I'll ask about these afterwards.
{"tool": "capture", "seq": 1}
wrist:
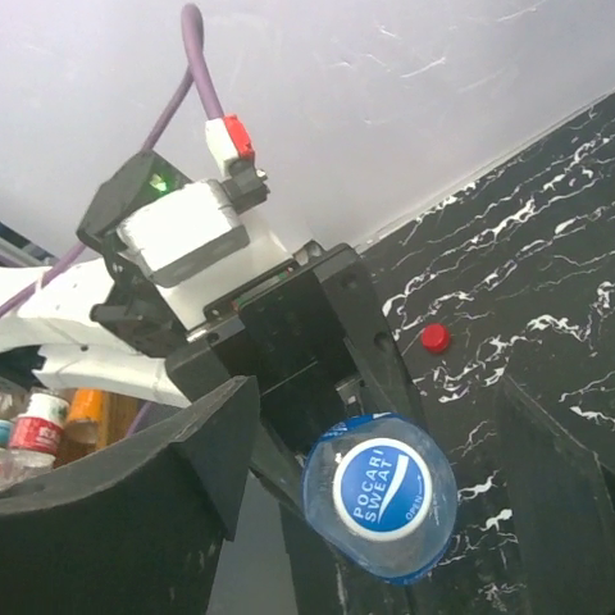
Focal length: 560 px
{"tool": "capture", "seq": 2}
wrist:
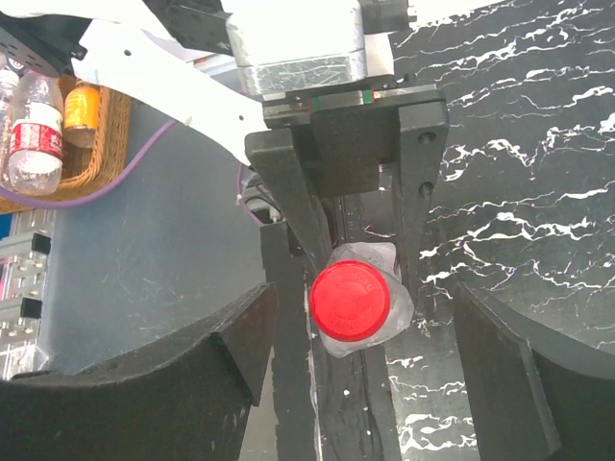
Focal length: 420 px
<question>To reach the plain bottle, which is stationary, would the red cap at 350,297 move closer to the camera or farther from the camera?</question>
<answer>farther</answer>
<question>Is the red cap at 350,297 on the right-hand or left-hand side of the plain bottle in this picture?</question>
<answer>right</answer>
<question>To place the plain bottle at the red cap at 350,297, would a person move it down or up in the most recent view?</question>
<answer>down</answer>
